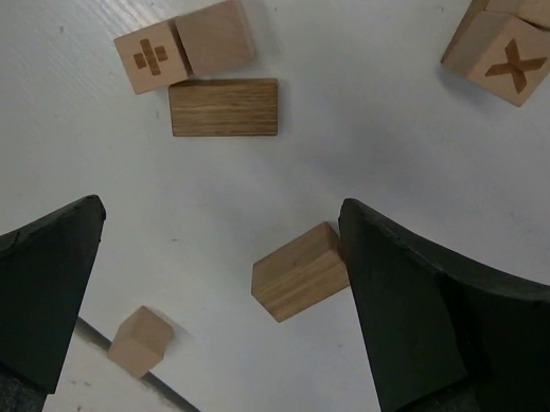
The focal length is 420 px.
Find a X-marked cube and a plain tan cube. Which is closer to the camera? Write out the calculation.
X-marked cube: pixel (152, 52), depth ≈ 20.6 cm
Plain tan cube: pixel (144, 335), depth ≈ 29.9 cm
Depths: 20.6 < 29.9
Answer: X-marked cube
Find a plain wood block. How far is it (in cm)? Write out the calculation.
Location: (300, 274)
Edge pixels: (257, 298), (338, 253)
Apparent size = √((338 - 257)² + (298 - 253)²) = 93 px
True size ≈ 5.8 cm
Depth = focal length × true size / apparent size = 420 × 5.8 / 93 = 26.2 cm
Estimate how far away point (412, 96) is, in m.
0.230
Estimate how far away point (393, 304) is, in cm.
9.8
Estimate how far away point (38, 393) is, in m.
0.104
